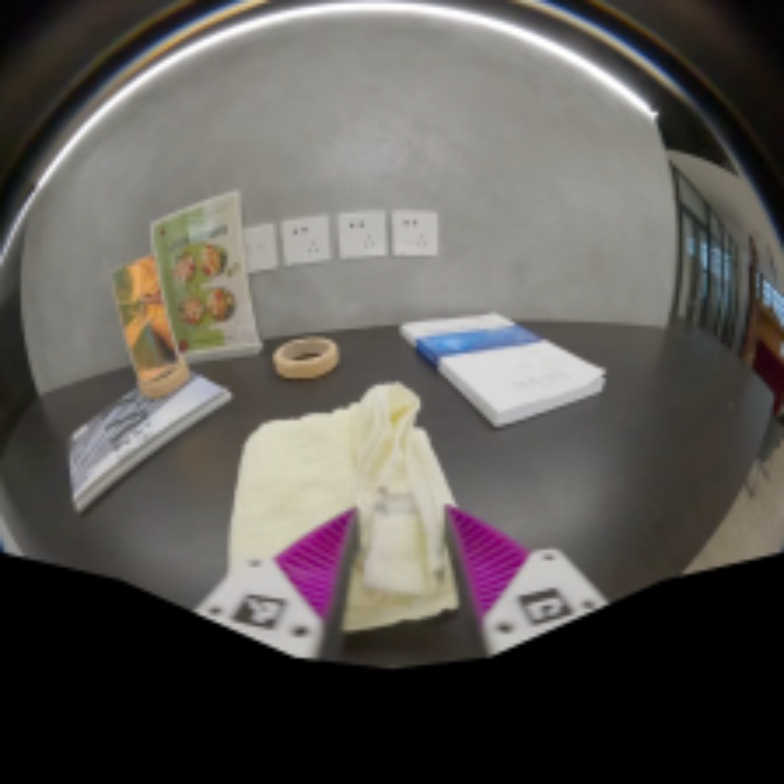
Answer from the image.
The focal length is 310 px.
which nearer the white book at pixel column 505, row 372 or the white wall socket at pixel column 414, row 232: The white book.
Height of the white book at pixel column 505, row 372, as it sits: 0.9 inches.
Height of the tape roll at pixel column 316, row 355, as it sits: 1.1 inches.
